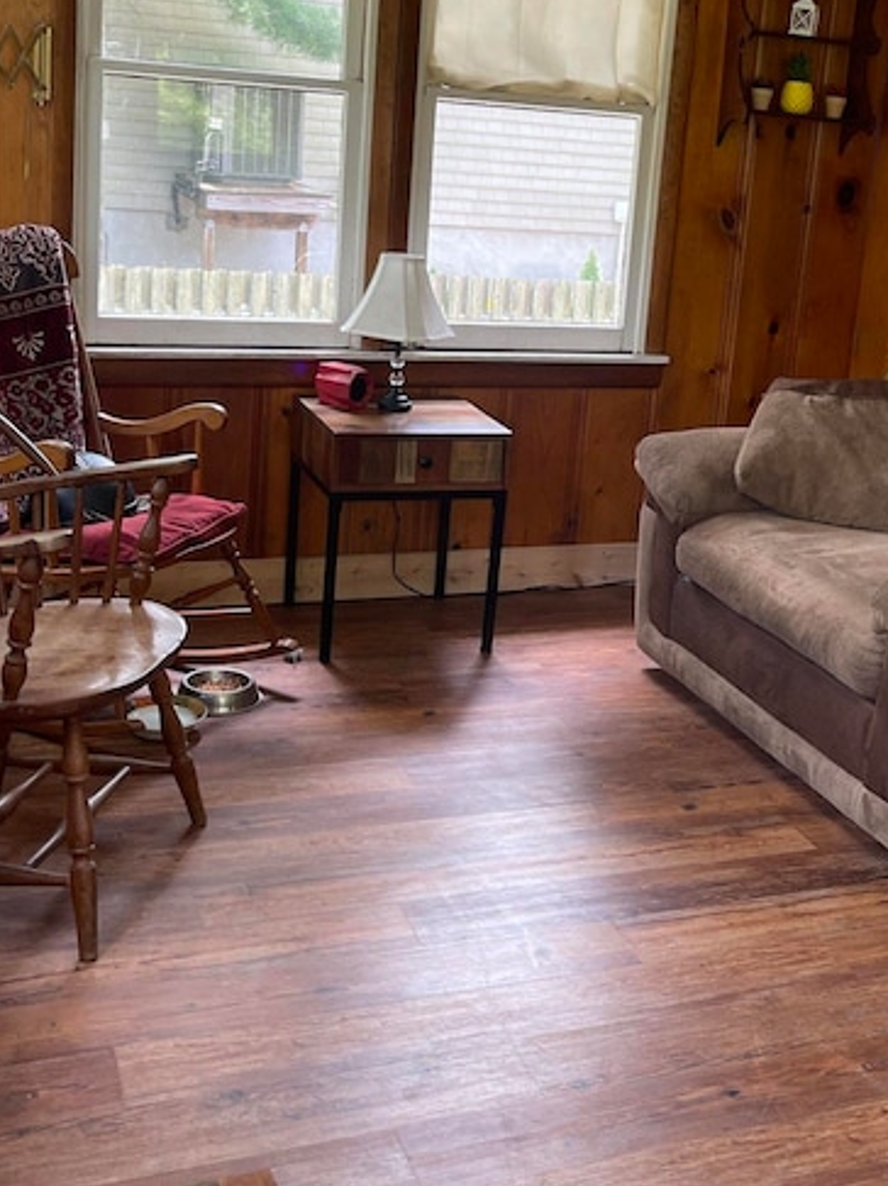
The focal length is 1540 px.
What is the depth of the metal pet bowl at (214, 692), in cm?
362.7
